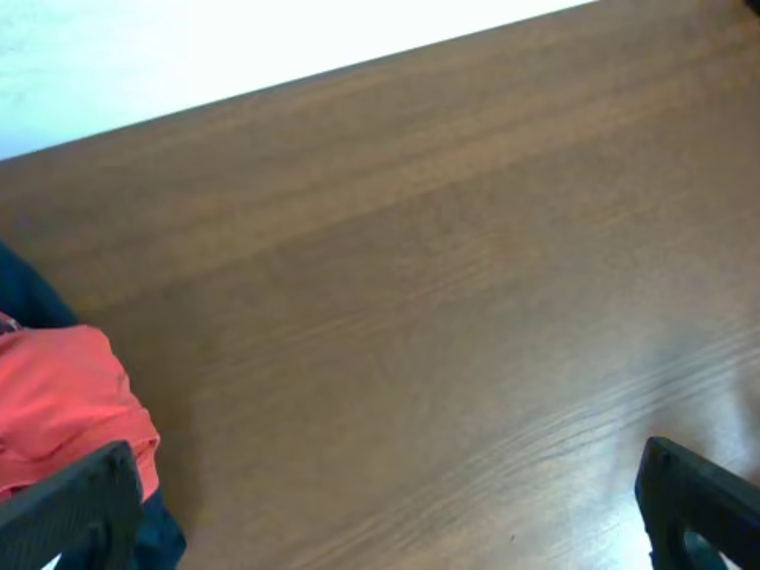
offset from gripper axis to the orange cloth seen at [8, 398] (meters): 0.220 left; 0.114 down
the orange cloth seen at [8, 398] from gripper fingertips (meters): 0.296
